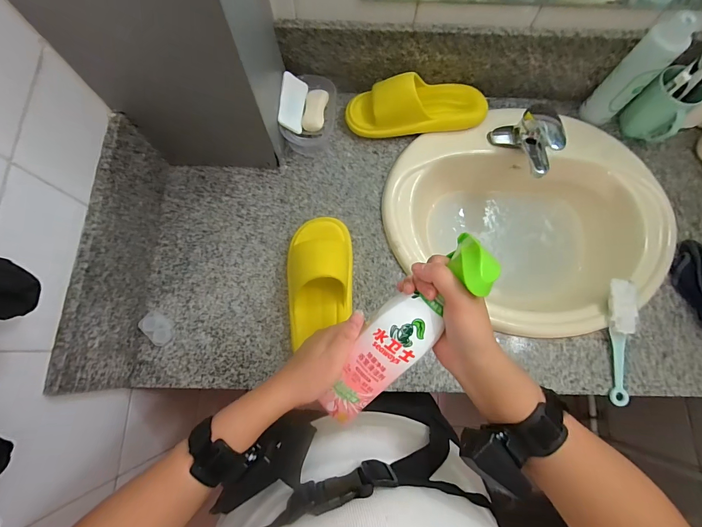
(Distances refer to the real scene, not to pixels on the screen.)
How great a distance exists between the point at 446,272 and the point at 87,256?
18.78 inches

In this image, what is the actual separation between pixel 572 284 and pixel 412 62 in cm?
51.5

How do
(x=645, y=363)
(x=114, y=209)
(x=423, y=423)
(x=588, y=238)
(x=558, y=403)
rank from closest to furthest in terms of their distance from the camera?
(x=558, y=403)
(x=423, y=423)
(x=114, y=209)
(x=645, y=363)
(x=588, y=238)

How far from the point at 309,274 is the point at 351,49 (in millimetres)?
424

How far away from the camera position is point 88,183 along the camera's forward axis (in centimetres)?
49.3

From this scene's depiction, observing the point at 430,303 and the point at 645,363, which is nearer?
the point at 430,303

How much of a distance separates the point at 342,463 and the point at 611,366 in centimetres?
49.7

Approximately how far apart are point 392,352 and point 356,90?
584 mm

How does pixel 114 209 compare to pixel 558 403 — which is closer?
pixel 558 403

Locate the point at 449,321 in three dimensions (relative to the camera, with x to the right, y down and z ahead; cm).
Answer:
(9.0, 5.2, 31.2)

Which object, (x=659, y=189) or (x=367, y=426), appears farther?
(x=659, y=189)

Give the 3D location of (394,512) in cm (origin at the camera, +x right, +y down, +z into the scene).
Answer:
(3.7, 21.6, 29.9)

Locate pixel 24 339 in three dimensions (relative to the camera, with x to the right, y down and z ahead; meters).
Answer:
(-0.379, 0.088, 0.399)

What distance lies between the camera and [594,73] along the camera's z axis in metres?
0.652

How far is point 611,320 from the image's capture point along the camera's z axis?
0.577m

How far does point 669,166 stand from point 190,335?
3.144 ft

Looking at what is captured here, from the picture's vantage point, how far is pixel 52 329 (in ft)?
1.433

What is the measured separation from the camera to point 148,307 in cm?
59.8

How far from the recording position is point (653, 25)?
556mm

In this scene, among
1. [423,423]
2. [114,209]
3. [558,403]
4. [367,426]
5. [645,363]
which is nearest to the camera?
[558,403]

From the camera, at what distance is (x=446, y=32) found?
588 mm

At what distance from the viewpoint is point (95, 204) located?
488 millimetres

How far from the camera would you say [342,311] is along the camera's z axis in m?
0.570
